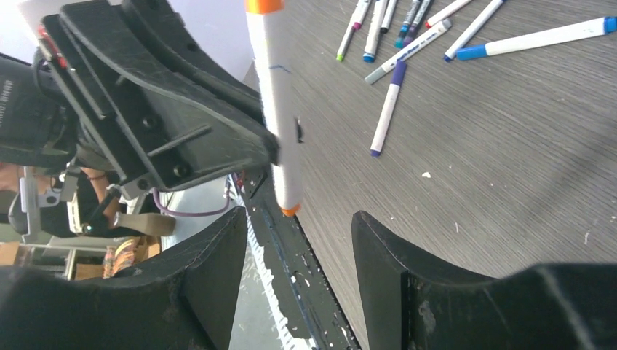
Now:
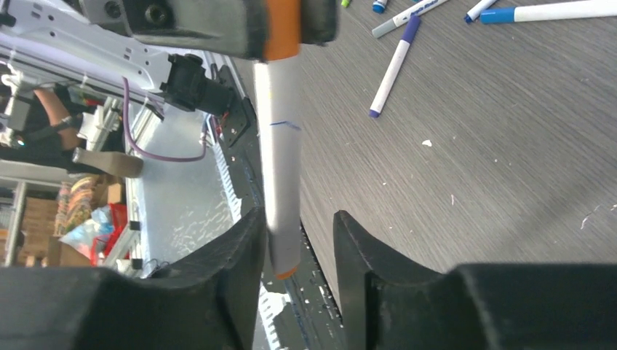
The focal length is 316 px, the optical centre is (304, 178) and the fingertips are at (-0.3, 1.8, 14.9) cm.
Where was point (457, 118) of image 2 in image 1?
[450, 148]
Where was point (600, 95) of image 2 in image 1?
[578, 112]
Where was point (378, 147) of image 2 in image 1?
[383, 184]
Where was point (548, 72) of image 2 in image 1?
[526, 96]
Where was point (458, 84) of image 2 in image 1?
[447, 117]
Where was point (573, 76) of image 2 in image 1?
[550, 97]
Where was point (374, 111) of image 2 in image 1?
[375, 151]
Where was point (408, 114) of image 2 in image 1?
[406, 149]
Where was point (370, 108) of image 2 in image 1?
[371, 148]
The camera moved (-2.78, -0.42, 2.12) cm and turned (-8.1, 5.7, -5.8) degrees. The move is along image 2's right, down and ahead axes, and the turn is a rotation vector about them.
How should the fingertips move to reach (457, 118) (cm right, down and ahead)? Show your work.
In image 1: (450, 148)
Lens distortion: small
With the camera's turn undone = (450, 148) rotated by (8.1, -5.7, 5.8) degrees = (420, 117)
Parallax in x = 420 − 457 = -37 px
Pixels from centre = 420 − 304 = 116 px
Depth = (focal length × move right − pixels from centre × move ahead) ÷ parallax = (316 × (-2.78) − 116 × 2.12) ÷ (-37) = (-878.48 − 245.92) ÷ (-37) = -1124.4 ÷ (-37) = 30.4 cm
Right of the camera = (x − centre x) × depth ÷ focal length = (457 − 304) × 30.4 ÷ 316 = 14.7 cm
Down from the camera = (y − centre y) × depth ÷ focal length = (118 − 178) × 30.4 ÷ 316 = -5.8 cm
Offset = (right, down, depth) − fingertips = (14.7, -5.8, 30.4) − (-0.3, 1.8, 14.9) = (15.0, -7.6, 15.5) cm
Is that point where the fingertips would close? no
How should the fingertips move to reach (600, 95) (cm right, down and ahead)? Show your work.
In image 1: (578, 112)
Lens distortion: small
With the camera's turn undone = (578, 112) rotated by (8.1, -5.7, 5.8) degrees = (542, 97)
Parallax in x = 542 − 600 = -58 px
Pixels from centre = 542 − 304 = 238 px
Depth = (focal length × move right − pixels from centre × move ahead) ÷ parallax = (316 × (-2.78) − 238 × 2.12) ÷ (-58) = (-878.48 − 504.56) ÷ (-58) = -1383.04 ÷ (-58) = 23.8 cm
Right of the camera ≈ 22.6 cm
Down from the camera ≈ -6.3 cm
Offset = (right, down, depth) − fingertips = (22.6, -6.3, 23.8) − (-0.3, 1.8, 14.9) = (22.9, -8.1, 8.9) cm
Is that point where the fingertips would close? no
